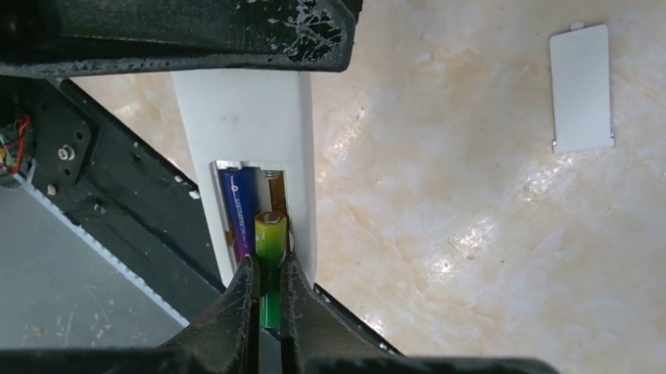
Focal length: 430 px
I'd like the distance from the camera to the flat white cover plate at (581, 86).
8.4 inches.

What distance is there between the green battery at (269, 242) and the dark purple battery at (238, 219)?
0.5 inches.

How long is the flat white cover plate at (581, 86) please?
2.6 inches.

